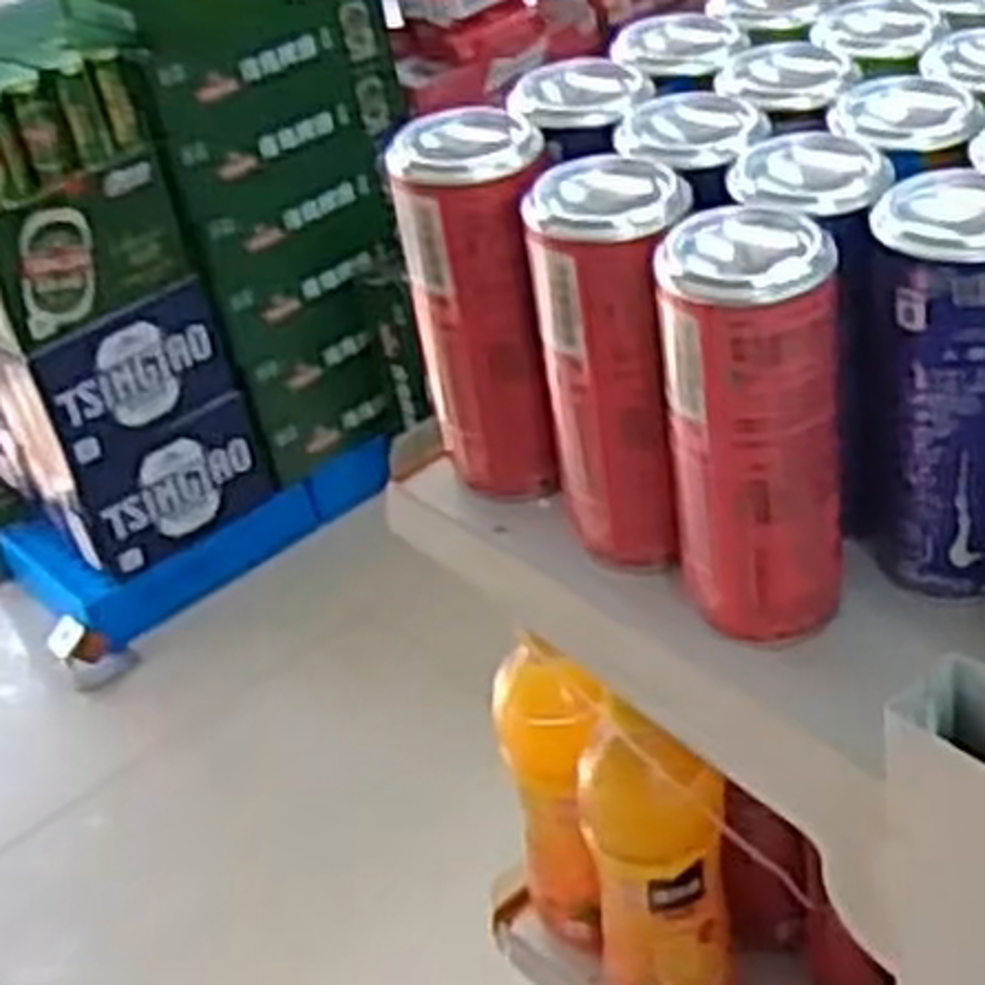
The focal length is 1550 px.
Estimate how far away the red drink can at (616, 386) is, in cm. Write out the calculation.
Edges: (611, 153), (596, 557)
Physical size ≈ 14.5 cm
Size in pixels = √((611 - 596)² + (557 - 153)²) = 404 px
Depth = focal length × physical size / size in pixels = 1550 × 14.5 / 404 = 55.6 cm
